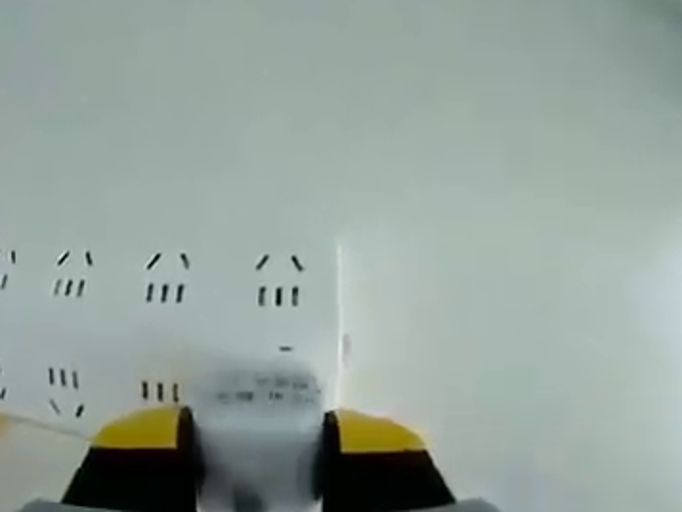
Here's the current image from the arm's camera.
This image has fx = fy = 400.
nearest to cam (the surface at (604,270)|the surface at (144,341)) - The surface at (144,341).
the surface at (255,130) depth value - 20.1 centimetres.
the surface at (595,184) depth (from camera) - 22.5 centimetres.
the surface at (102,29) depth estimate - 20.5 centimetres.
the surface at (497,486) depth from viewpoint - 18.0 centimetres.
